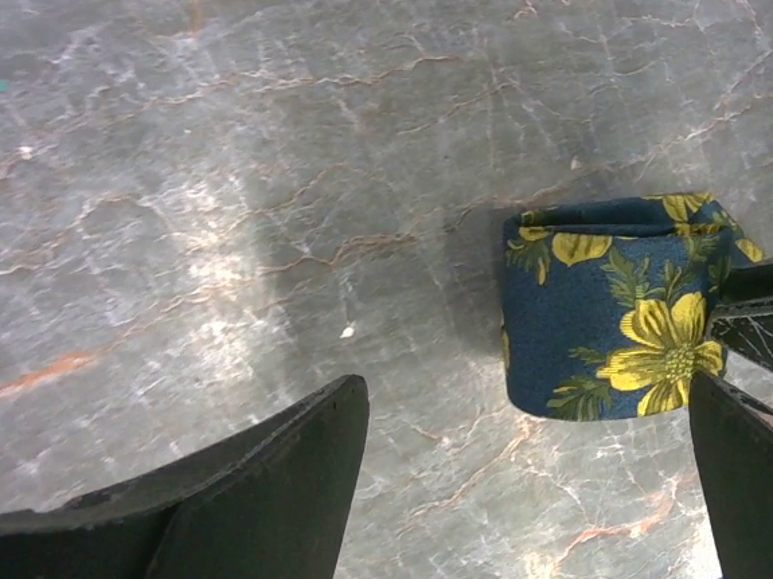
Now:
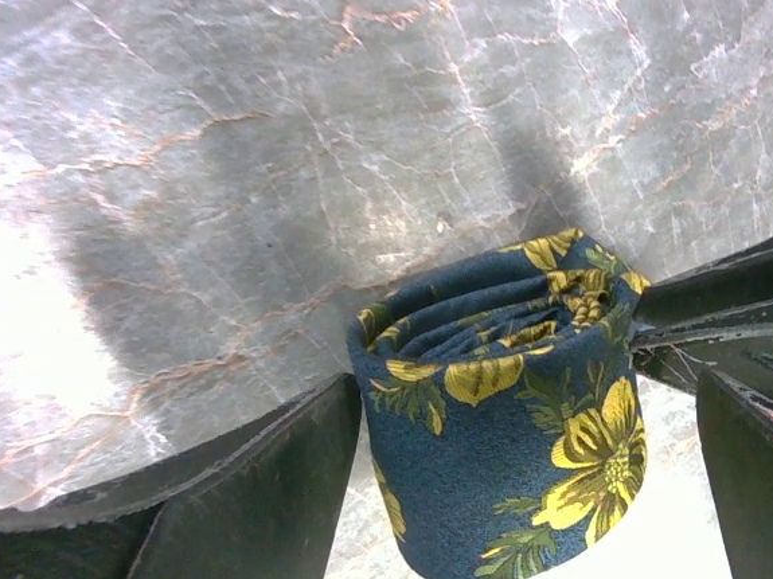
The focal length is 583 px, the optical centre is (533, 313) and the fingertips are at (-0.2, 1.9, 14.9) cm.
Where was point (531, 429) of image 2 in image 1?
[608, 296]
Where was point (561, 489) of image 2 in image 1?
[624, 355]
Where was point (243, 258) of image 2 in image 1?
[426, 163]
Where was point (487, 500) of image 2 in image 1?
[565, 343]
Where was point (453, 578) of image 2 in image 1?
[532, 405]
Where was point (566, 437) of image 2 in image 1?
[635, 313]
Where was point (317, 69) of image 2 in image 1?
[501, 28]
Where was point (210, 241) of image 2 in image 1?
[406, 146]
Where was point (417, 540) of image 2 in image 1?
[514, 371]
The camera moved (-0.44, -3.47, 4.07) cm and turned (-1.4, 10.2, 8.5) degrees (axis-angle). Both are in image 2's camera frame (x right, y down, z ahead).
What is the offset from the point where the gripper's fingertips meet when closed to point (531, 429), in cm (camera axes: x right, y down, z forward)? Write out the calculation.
Match in image 1: (608, 296)
Lens distortion: small
Without the rotation = (608, 296) rotated by (1.4, -10.2, -8.5) degrees = (500, 279)
Disparity in y = 279 - 429 = -150 px
Pixels from centre = 279 - 313 = -34 px
Depth = (focal length × move down - pixels from centre × move ahead) / disparity = (583 × (-3.47) - (-34) × 4.07) / (-150) = (-2023.01 - (-138.38)) / (-150) = -1884.63 / (-150) = 12.6 cm
Right of the camera = (x - centre x) × depth / focal length = (531 - 533) × 12.6 / 583 = 0.0 cm
Down from the camera = (y - centre y) × depth / focal length = (429 - 313) × 12.6 / 583 = 2.5 cm
Offset = (right, down, depth) - fingertips = (0.0, 2.5, 12.6) - (-0.2, 1.9, 14.9) = (0.2, 0.6, -2.3) cm
Is that point where the fingertips would close? maybe
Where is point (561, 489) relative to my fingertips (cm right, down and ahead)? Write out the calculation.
Match in image 1: (624, 355)
Lens distortion: small
Without the rotation = (624, 355) rotated by (1.4, -10.2, -8.5) degrees = (524, 334)
Disparity in y = 334 - 489 = -155 px
Pixels from centre = 334 - 313 = 21 px
Depth = (focal length × move down - pixels from centre × move ahead) / disparity = (583 × (-3.47) - 21 × 4.07) / (-155) = (-2023.01 - 85.47) / (-155) = -2108.48 / (-155) = 13.6 cm
Right of the camera = (x - centre x) × depth / focal length = (561 - 533) × 13.6 / 583 = 0.7 cm
Down from the camera = (y - centre y) × depth / focal length = (489 - 313) × 13.6 / 583 = 4.1 cm
Offset = (right, down, depth) - fingertips = (0.7, 4.1, 13.6) - (-0.2, 1.9, 14.9) = (0.9, 2.2, -1.3) cm
Is that point where the fingertips would close? maybe
